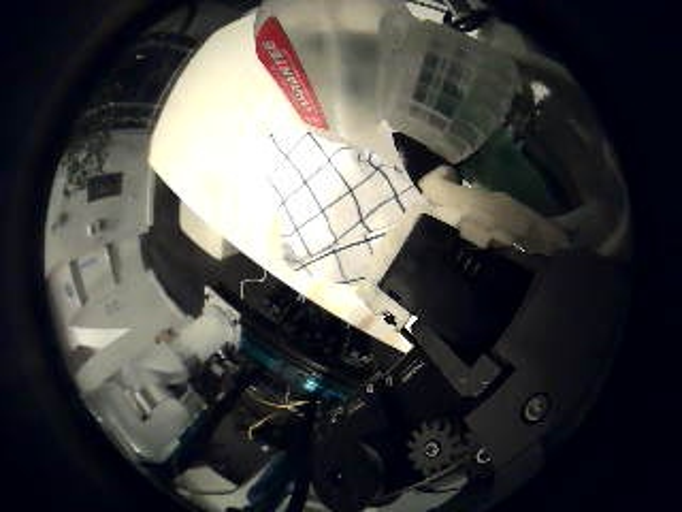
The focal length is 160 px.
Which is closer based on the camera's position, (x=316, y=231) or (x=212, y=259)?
(x=316, y=231)

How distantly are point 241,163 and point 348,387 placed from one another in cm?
58.4

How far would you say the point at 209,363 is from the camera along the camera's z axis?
0.38 meters

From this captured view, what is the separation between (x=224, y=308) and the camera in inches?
13.59

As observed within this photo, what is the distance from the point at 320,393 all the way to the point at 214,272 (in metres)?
1.62

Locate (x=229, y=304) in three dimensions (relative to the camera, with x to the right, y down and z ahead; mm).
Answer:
(-265, 128, 343)

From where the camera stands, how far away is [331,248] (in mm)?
266

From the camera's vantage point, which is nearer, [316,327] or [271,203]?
[271,203]

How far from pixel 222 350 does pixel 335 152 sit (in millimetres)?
563

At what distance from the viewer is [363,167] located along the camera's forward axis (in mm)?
210

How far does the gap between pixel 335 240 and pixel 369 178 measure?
107 mm

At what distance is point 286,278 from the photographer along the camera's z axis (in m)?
0.35

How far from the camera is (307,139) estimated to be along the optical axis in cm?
22.6

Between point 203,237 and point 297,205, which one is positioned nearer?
point 297,205

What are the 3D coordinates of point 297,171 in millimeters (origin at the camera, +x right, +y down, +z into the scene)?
(-68, -136, 256)

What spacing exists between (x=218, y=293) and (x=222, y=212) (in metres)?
0.21

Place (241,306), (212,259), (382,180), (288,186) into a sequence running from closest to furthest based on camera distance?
(382,180) < (288,186) < (241,306) < (212,259)

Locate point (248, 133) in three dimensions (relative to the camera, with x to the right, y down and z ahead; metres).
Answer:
(-0.199, -0.265, 0.283)

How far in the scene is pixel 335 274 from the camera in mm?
280

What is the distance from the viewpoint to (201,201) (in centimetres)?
36.8

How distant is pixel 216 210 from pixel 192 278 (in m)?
1.97

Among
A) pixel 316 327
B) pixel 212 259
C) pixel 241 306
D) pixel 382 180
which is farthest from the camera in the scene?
pixel 212 259

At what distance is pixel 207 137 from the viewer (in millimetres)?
318
